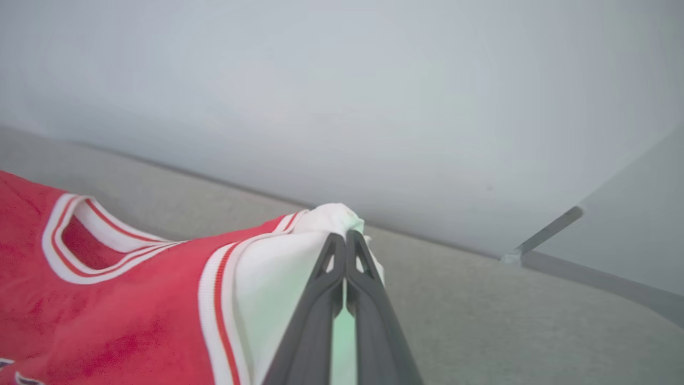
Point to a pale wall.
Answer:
(374, 107)

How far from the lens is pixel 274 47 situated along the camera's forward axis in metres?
0.237

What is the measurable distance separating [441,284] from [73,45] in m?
0.471

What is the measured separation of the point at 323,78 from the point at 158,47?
0.172 meters

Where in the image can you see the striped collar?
[101,241]

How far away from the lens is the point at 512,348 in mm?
228

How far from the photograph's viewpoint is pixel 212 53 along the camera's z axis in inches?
10.02

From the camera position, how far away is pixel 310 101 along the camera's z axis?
276 millimetres

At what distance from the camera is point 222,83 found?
280 millimetres

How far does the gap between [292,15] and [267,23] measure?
24 mm

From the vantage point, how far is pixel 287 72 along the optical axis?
255 millimetres

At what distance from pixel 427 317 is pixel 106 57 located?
0.430 metres

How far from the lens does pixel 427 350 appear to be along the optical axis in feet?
0.718

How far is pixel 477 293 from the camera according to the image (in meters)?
0.257

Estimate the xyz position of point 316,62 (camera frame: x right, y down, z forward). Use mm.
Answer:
(-24, -119, 241)

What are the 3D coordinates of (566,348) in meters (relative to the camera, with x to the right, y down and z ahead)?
(0.203, 0.140, 0.233)
